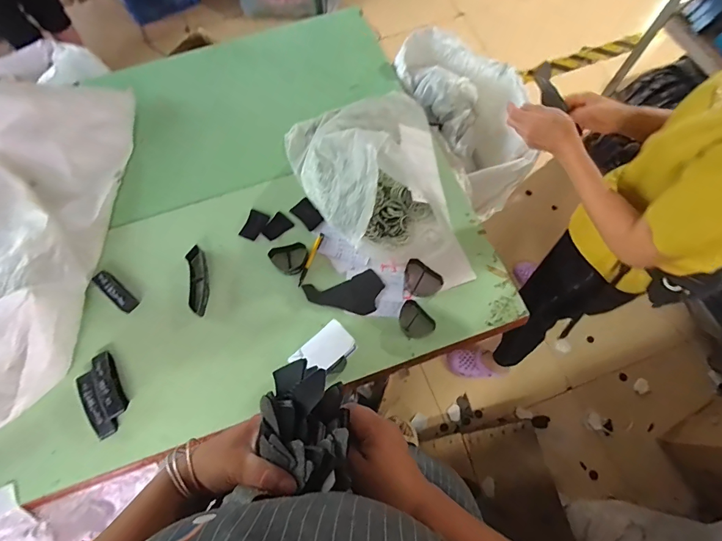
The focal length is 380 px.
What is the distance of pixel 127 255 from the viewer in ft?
2.89

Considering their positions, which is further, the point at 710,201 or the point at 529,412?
the point at 529,412

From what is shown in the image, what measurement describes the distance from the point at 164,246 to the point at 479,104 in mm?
903

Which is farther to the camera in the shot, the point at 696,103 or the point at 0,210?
the point at 0,210

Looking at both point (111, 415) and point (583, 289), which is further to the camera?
point (583, 289)

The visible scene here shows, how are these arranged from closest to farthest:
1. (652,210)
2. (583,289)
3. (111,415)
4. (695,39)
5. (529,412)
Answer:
(652,210)
(111,415)
(583,289)
(695,39)
(529,412)

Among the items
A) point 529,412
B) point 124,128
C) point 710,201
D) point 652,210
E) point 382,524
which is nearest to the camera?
point 382,524

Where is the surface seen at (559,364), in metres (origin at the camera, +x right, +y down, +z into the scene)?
(0.780, 0.370, 1.487)

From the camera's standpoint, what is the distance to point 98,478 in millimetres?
730

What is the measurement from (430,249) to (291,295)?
32.2 cm

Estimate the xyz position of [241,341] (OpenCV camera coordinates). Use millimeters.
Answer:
(-250, 148, 795)

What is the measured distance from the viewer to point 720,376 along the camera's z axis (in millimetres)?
1467

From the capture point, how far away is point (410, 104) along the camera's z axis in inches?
38.23

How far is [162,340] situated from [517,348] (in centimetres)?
103.9

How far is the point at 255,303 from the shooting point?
80.9 cm

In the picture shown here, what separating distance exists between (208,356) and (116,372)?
0.601 ft

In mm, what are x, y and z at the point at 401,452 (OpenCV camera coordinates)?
(40, 180, 377)

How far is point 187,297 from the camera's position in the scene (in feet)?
2.73

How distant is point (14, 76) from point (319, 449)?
177.2cm

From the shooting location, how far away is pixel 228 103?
1.05 m

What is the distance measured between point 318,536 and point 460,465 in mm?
1144

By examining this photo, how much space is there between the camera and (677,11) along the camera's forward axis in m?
1.14

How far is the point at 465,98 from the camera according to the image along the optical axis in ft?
3.27
